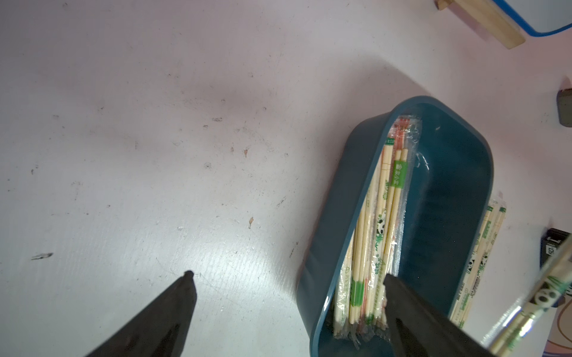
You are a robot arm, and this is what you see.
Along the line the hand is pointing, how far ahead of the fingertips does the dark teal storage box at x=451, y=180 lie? 15.3 centimetres
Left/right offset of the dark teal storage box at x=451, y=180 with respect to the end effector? Right by 20.2 centimetres
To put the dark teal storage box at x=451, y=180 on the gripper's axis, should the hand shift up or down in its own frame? Down
